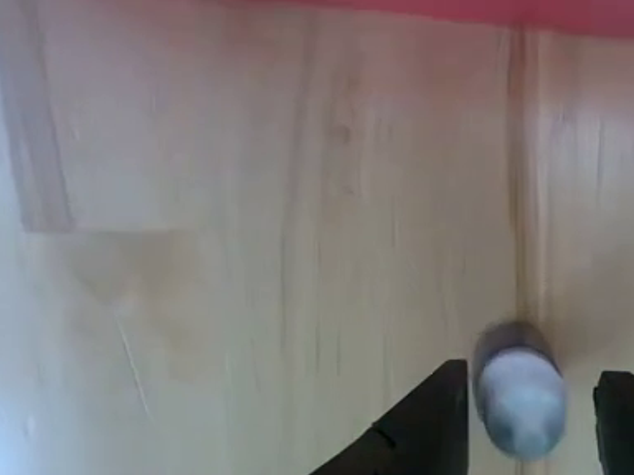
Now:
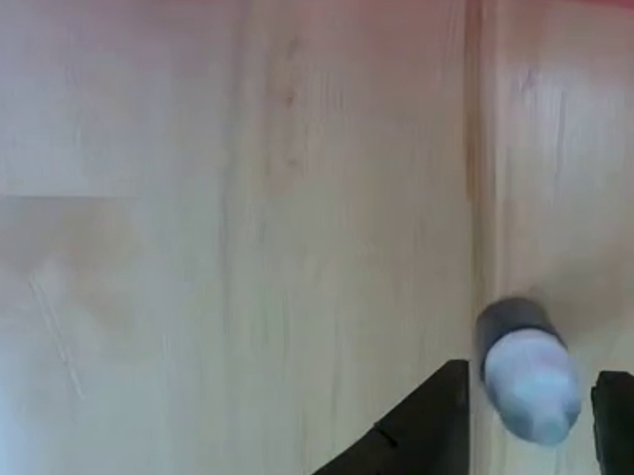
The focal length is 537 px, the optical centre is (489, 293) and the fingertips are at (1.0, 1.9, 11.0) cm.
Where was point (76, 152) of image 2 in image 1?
[154, 189]
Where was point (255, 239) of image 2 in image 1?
[312, 265]
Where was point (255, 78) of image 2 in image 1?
[315, 115]
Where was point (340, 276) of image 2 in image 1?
[390, 297]
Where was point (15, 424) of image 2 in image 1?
[88, 437]
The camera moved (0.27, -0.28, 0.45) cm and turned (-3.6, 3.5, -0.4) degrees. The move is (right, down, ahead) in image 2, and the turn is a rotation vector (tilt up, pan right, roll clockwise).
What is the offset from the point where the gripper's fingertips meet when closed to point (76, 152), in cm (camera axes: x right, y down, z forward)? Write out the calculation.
Same point in image 1: (154, 189)
Lens distortion: small
Corrected for the turn = (154, 189) rotated by (3.6, -3.5, 0.4) degrees = (102, 146)
Shift in x = 102 − 76 = 26 px
Pixels from centre = 102 − 489 = -387 px
Depth = (focal length × move right − pixels from centre × move ahead) / shift = (537 × 0.27 − (-387) × 0.45) / 26 = (144.99 − (-174.15)) / 26 = 319.14 / 26 = 12.3 cm
Right of the camera ≈ -9.6 cm
Down from the camera ≈ -3.3 cm
From the fingertips = (right, down, depth) − fingertips = (-9.6, -3.3, 12.3) − (1.0, 1.9, 11.0) = (-10.6, -5.2, 1.3) cm
Would the fingertips close on that exact spot? no
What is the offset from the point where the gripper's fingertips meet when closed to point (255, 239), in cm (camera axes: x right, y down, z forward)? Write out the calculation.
Same point in image 1: (312, 265)
Lens distortion: small
Corrected for the turn = (312, 265) rotated by (3.6, -3.5, 0.4) degrees = (274, 229)
Shift in x = 274 − 255 = 19 px
Pixels from centre = 274 − 489 = -215 px
Depth = (focal length × move right − pixels from centre × move ahead) / shift = (537 × 0.27 − (-215) × 0.45) / 19 = (144.99 − (-96.75)) / 19 = 241.74 / 19 = 12.7 cm
Right of the camera = (x − centre x) × depth / focal length = (255 − 489) × 12.7 / 537 = -5.5 cm
Down from the camera = (y − centre y) × depth / focal length = (239 − 293) × 12.7 / 537 = -1.3 cm
From the fingertips = (right, down, depth) − fingertips = (-5.5, -1.3, 12.7) − (1.0, 1.9, 11.0) = (-6.5, -3.2, 1.7) cm
Would the fingertips close on that exact spot? no
